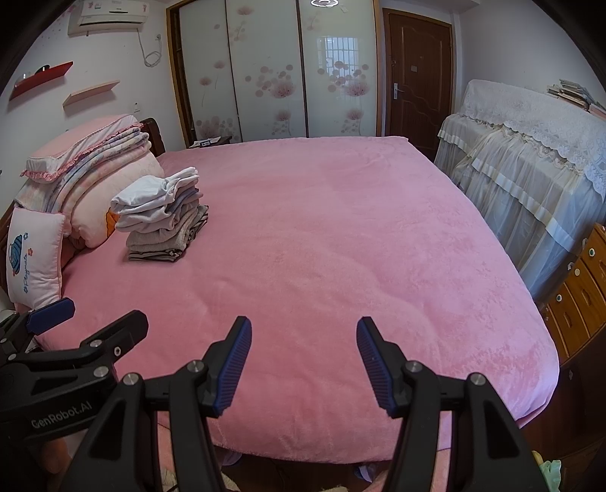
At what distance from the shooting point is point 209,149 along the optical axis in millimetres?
1571

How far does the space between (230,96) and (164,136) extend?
2.524ft

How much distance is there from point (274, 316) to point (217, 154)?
1412 mm

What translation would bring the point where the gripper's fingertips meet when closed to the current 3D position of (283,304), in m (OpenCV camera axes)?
(-0.042, 0.050, 0.335)

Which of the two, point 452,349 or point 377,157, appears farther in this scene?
point 377,157

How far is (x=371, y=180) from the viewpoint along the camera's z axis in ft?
2.82

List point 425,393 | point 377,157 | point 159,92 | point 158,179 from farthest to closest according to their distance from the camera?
point 159,92 > point 377,157 > point 158,179 > point 425,393

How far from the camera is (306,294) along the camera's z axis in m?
0.48

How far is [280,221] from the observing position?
68.4 centimetres

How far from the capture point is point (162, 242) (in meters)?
0.59

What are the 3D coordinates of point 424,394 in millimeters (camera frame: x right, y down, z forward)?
(43, 48, 65)

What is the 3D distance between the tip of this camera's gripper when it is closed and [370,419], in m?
0.28

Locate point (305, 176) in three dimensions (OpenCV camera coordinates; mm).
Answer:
(5, -361, 940)

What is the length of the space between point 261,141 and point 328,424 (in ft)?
5.68

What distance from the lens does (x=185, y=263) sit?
23.12 inches

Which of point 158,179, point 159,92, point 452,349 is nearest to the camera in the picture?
point 452,349

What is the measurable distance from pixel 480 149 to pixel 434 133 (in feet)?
5.60

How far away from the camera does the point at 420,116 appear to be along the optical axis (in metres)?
2.22

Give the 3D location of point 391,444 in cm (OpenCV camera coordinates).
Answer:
(13.6, 28.6, 26.1)

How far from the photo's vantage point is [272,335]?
16.28 inches

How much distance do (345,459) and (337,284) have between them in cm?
34.9

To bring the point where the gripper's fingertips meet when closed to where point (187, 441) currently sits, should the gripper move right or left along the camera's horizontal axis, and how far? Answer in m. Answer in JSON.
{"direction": "left", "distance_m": 0.036}

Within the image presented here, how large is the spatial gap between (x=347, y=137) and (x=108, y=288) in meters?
1.60

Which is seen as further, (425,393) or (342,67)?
(342,67)

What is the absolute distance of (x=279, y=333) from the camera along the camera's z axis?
414mm

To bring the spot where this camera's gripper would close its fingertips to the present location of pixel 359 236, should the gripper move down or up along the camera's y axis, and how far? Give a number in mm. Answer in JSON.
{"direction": "up", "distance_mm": 103}

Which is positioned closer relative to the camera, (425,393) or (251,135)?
(425,393)
